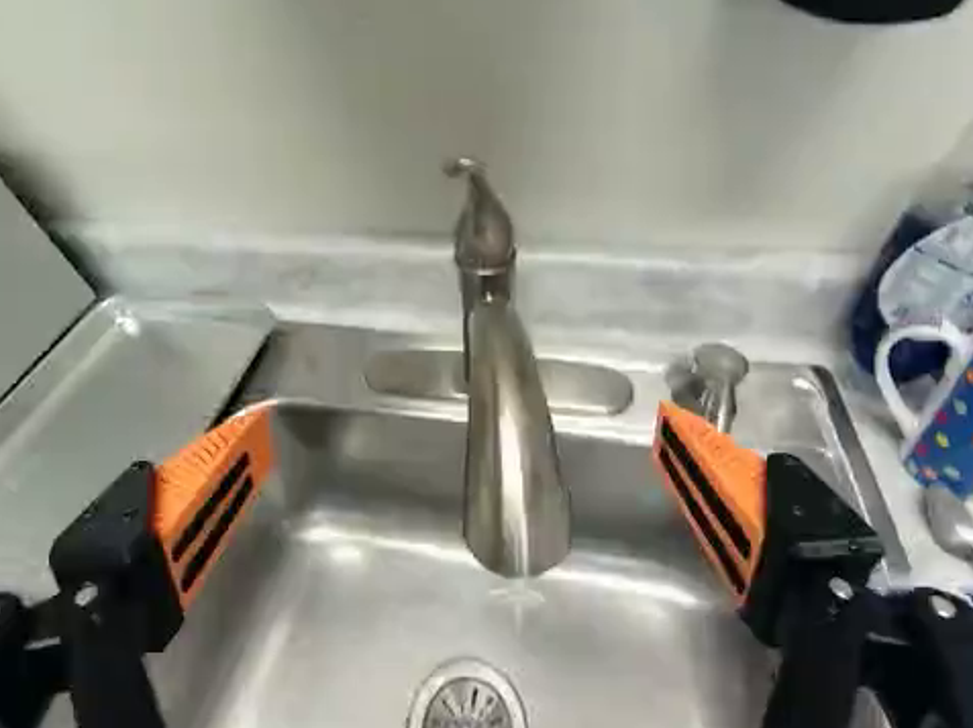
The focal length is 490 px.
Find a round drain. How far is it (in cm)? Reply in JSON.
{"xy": [470, 722], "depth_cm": 46.6}
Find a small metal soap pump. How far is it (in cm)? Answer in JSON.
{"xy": [719, 382], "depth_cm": 40.5}
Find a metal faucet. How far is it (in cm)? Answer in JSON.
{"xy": [510, 441], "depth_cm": 21.6}
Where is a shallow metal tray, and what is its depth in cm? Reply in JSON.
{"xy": [96, 441], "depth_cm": 47.5}
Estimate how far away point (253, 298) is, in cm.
57.9
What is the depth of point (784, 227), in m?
0.429
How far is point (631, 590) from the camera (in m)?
0.512
